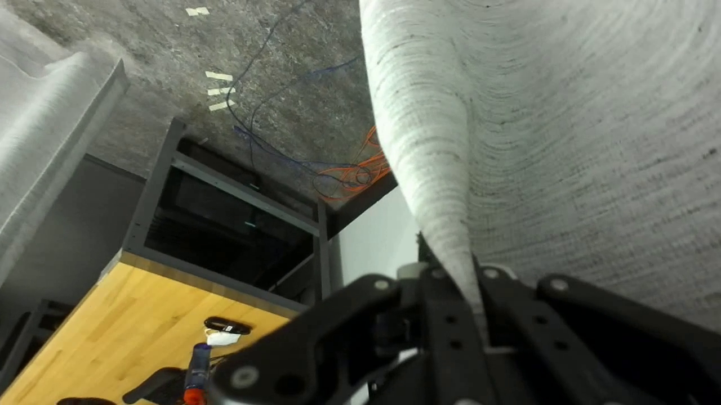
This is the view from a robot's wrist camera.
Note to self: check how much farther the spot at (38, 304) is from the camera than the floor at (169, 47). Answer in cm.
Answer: 131
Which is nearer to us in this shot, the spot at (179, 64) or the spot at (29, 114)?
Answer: spot at (29, 114)
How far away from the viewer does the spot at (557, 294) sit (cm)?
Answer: 12
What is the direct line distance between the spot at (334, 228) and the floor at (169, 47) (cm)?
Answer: 119
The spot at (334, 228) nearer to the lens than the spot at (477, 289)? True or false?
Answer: False
